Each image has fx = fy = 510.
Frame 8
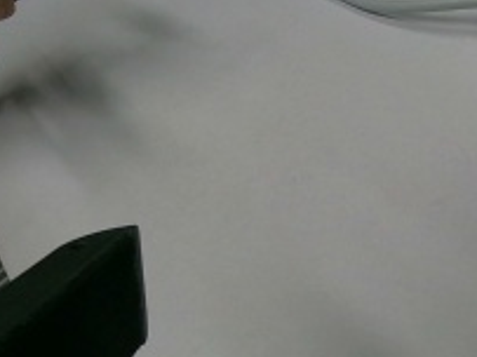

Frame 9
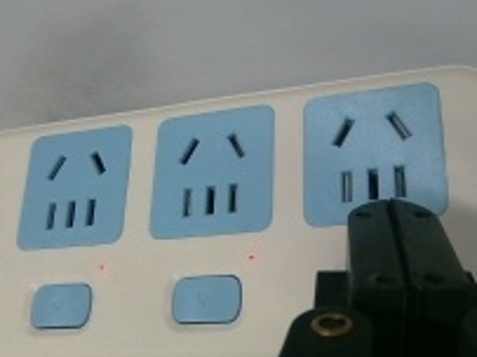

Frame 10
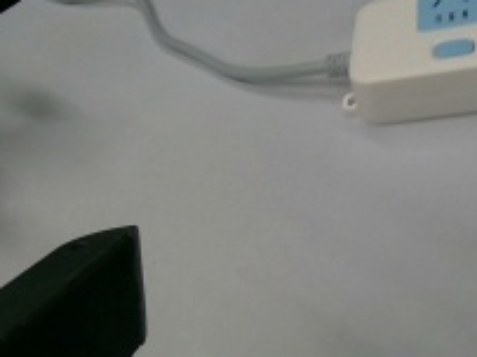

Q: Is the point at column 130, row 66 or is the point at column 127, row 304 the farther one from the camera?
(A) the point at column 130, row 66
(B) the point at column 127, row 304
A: A
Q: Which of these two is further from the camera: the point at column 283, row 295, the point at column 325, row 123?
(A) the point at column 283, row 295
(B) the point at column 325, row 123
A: B
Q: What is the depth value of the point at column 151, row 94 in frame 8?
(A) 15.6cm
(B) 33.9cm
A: B
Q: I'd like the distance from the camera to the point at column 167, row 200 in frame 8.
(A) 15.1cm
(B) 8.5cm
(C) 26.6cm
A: C
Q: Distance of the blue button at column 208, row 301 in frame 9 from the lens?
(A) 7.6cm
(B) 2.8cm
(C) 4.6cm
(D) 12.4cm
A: D
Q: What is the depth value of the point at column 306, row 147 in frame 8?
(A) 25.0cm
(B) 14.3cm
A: A
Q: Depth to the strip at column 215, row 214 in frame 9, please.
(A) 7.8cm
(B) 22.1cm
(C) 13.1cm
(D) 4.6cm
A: C
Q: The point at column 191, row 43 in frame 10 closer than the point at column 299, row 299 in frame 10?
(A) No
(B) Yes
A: A
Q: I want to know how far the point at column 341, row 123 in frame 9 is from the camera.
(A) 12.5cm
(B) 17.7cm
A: A
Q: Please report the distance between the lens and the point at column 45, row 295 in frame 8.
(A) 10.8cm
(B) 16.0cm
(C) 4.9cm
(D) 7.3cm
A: D
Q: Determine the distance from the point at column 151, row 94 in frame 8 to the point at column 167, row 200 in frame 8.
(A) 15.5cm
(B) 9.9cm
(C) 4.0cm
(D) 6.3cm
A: B
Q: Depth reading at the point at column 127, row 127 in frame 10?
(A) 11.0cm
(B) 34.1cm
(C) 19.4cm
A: B
